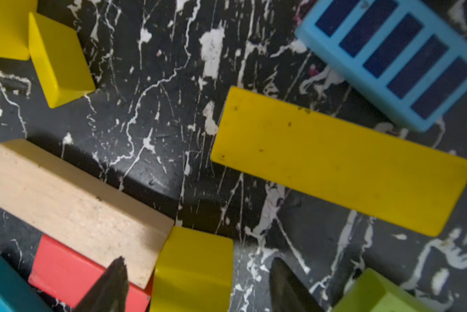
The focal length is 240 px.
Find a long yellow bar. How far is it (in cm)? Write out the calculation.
Location: (376, 173)
Opposite edges: (220, 124), (456, 200)
Apparent size = √((456 - 220)² + (200 - 124)²) = 248 px
Real size ≈ 9.0 cm
Depth = focal length × real size / apparent size = 240 × 9.0 / 248 = 8.7 cm
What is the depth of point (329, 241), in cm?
11.2
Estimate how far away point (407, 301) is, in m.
0.099
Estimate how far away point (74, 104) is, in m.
0.120
